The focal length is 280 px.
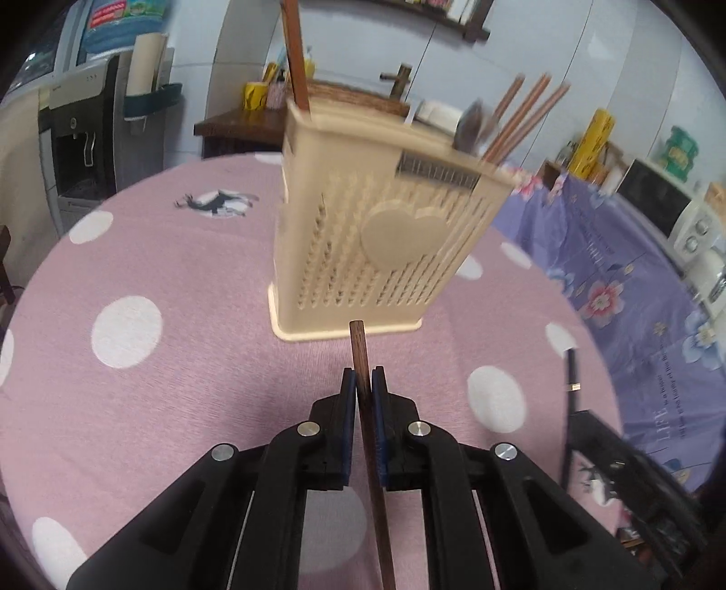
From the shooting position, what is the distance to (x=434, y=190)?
0.139 metres

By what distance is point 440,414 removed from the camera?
197 mm

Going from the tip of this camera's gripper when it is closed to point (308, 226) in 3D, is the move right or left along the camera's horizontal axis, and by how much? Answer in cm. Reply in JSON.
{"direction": "left", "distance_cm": 2.7}

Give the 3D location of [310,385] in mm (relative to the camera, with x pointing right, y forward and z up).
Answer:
(-37, 185, -56)

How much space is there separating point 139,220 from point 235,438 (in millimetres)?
279

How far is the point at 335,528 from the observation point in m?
0.122

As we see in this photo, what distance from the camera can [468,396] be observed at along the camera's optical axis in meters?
0.215

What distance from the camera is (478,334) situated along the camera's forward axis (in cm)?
27.3

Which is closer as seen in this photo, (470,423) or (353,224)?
(353,224)

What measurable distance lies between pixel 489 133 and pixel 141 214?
374 millimetres

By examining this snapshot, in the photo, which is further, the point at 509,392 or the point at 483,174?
the point at 509,392

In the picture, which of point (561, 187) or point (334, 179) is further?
point (561, 187)

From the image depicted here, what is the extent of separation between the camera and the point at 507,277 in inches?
14.98

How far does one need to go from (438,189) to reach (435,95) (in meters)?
1.074

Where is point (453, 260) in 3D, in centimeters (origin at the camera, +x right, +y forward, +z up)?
(6.4, 19.2, 3.2)

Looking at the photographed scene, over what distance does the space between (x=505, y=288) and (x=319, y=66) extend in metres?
1.056

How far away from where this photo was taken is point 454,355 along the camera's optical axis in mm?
244

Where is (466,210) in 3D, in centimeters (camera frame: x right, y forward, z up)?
(6.2, 15.5, 5.7)

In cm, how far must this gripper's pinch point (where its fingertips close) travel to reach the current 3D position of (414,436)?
5.9

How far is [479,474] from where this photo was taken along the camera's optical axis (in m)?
0.062

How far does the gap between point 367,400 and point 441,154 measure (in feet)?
0.394

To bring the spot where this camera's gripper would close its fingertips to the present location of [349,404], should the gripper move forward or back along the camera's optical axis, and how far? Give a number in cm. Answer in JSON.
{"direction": "back", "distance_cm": 3.6}

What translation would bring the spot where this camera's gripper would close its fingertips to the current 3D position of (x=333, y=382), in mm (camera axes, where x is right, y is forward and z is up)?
(-21, 62, -21)

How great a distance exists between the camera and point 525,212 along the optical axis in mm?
666

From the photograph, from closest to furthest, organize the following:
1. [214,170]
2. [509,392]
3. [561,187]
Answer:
[509,392], [214,170], [561,187]

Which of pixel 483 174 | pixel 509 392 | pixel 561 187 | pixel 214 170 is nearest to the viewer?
pixel 483 174

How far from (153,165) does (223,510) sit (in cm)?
99.9
